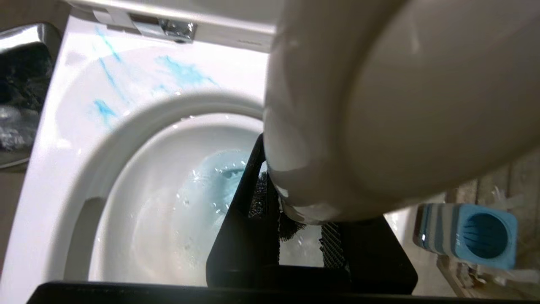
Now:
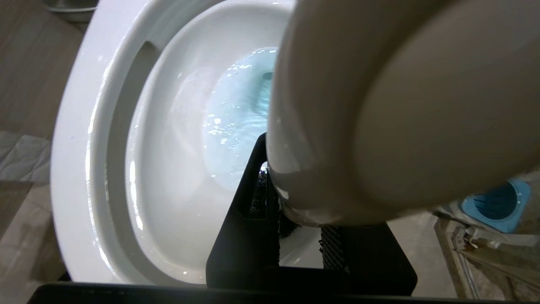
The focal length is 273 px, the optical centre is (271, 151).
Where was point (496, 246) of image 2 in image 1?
[503, 283]
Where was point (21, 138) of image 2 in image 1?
out of view
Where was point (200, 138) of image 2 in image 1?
[173, 258]
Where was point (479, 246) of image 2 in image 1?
[487, 281]
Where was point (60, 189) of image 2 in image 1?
out of view
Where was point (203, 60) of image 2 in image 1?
[159, 182]
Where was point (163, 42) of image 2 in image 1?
[111, 184]
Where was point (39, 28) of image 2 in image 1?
out of view
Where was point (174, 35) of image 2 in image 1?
[121, 173]
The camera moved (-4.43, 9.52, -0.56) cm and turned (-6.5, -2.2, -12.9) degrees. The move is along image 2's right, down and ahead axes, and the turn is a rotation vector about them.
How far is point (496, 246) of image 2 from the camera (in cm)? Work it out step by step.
In image 1: (503, 283)
Lens distortion: small
Corrected for the turn = (503, 283) rotated by (6.5, 2.2, 12.9) degrees = (476, 297)
Parallax in y = 297 - 246 = 51 px
Pixels from centre = 297 - 151 = 146 px
Depth = (focal length * move down - pixels from centre * move ahead) / parallax = (273 * 9.52 - 146 * (-0.56)) / 51 = (2598.96 - (-81.76)) / 51 = 2680.72 / 51 = 52.6 cm
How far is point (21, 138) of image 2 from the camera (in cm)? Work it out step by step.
In image 1: out of view, so can't triangulate
Estimated depth ≈ 49.5 cm
